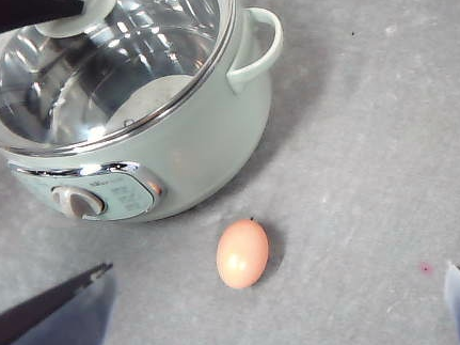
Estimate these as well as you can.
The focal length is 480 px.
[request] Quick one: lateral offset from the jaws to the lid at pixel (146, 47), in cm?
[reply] From here, 14.4 cm to the left.
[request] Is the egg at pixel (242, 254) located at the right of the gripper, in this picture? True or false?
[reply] False
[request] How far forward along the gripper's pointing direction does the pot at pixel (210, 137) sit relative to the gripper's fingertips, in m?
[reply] Approximately 0.252 m.
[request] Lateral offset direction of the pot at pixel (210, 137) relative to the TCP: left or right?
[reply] It's left for the pot at pixel (210, 137).
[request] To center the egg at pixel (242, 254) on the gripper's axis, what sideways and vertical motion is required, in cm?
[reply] Shift 3.9 cm to the left and 12.0 cm down.
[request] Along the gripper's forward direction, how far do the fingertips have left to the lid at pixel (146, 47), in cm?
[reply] That'd be 38.3 cm.
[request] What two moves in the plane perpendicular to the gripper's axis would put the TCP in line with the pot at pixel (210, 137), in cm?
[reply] In the gripper's own frame, pointing the fingers straight at the pot at pixel (210, 137) calls for a shift of 6.4 cm to the left and 3.1 cm down.
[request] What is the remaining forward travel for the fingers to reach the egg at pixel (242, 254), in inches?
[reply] Estimated 8.8 in.
